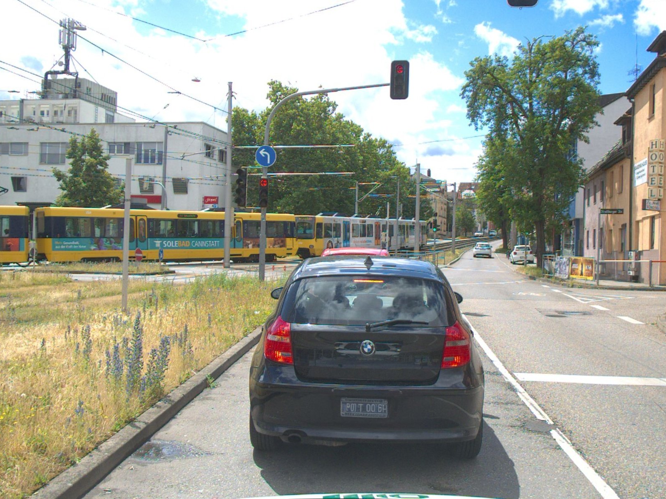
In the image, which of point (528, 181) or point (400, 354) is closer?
point (400, 354)

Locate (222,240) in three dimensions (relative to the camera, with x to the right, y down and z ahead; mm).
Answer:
(-7593, -571, 46080)

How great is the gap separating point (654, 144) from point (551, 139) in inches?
365

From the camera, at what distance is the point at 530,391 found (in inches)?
290

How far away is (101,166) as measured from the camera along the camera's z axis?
62.9m

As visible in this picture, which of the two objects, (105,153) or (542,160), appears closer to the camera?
(542,160)

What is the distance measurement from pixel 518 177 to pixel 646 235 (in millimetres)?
10052

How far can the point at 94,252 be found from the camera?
131 ft

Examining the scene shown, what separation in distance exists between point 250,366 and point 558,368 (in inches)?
158

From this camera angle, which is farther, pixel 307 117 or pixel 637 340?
pixel 307 117

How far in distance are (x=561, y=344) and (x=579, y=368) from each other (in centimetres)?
227

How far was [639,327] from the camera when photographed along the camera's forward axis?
13243 mm

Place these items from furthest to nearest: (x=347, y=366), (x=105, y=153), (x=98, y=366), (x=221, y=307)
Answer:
(x=105, y=153) > (x=221, y=307) > (x=98, y=366) > (x=347, y=366)

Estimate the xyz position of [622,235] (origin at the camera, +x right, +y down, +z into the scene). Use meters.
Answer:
(14.82, -0.66, 34.20)

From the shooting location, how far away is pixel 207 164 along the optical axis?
69771 mm

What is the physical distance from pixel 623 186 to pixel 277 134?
152 feet

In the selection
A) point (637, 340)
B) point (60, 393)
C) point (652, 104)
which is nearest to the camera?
point (60, 393)

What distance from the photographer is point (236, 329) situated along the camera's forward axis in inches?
410

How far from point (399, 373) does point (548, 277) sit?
29.1 meters

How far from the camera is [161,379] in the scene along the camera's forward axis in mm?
6234

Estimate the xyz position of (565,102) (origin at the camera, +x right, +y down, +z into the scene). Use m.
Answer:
(12.76, -7.74, 36.77)

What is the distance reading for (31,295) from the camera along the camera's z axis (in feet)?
60.2

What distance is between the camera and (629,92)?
103 ft
